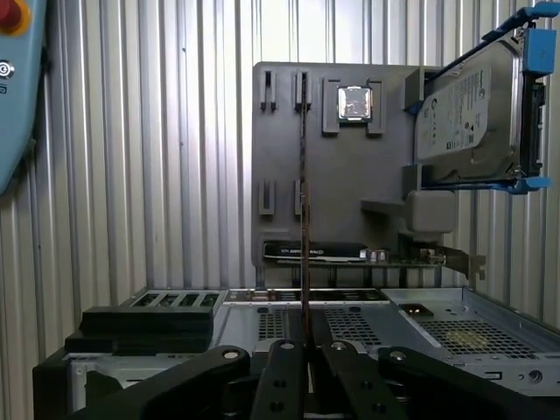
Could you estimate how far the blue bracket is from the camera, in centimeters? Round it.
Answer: 21 cm
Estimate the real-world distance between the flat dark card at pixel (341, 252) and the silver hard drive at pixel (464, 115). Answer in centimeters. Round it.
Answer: 15 cm
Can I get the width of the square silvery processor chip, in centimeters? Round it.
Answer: 3 cm
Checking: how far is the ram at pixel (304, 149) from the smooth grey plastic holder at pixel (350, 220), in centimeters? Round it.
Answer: 9 cm
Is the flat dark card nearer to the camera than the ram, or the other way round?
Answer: the flat dark card
